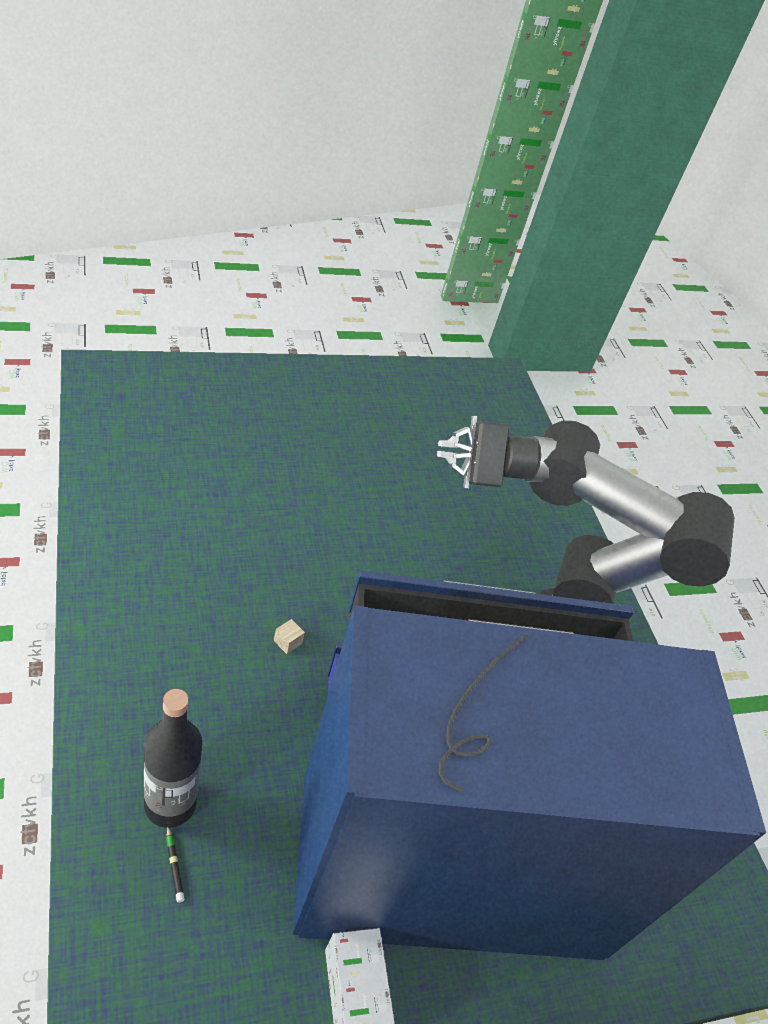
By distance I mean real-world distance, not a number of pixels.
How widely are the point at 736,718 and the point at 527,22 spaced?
2.141 m

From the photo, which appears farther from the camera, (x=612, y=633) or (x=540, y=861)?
(x=612, y=633)

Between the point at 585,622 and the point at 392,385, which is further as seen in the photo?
the point at 392,385

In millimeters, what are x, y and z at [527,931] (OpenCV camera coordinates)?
(194, 568, 1207)

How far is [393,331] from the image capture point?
3.273m

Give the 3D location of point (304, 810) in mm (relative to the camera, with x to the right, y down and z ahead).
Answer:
(-117, 440, 1315)

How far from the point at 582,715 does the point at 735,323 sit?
3218mm

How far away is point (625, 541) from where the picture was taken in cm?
151.1

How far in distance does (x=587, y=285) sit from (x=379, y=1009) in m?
2.456

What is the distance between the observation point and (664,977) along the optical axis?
129.7cm

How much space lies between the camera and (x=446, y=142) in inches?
146.72

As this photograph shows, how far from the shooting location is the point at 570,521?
1894 mm

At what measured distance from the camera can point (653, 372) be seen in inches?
134.97

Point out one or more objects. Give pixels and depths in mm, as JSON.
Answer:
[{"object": "pen", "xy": [174, 866], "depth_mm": 1256}]

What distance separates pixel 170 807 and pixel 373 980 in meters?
0.357

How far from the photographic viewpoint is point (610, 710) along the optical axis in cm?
103.8

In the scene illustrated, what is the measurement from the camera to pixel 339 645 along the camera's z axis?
144.1 centimetres

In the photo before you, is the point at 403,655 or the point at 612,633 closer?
the point at 403,655
